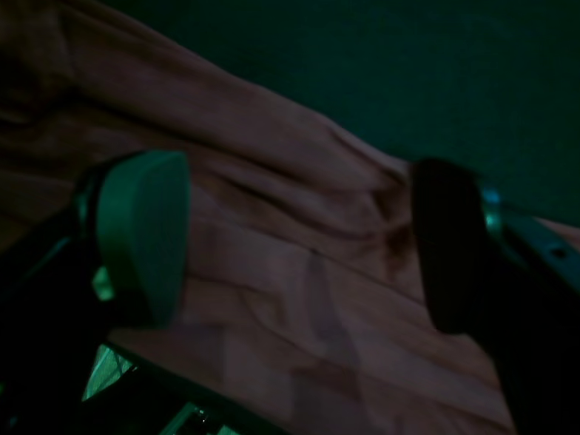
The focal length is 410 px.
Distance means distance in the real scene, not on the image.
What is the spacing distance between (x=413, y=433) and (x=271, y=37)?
0.231 metres

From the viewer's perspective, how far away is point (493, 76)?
0.231m

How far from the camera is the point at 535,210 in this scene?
22.2 cm

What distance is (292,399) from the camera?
8.21 inches

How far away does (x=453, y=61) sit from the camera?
0.763 feet

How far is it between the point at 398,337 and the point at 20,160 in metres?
0.225

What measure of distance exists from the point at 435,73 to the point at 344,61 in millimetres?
53

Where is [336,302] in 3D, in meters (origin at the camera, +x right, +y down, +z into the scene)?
(0.025, 0.045, 0.216)

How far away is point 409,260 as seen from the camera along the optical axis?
0.708 ft

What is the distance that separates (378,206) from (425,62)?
0.296ft

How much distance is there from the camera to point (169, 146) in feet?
0.745

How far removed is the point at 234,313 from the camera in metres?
0.215

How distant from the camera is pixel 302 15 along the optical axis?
0.784 feet

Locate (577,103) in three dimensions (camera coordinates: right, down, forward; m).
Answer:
(0.164, -0.065, 0.228)

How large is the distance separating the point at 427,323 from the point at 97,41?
0.243 m

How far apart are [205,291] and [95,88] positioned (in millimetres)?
130

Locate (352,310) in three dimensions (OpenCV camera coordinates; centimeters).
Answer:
(3.3, 4.9, 21.5)

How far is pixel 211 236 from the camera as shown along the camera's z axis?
0.217 metres
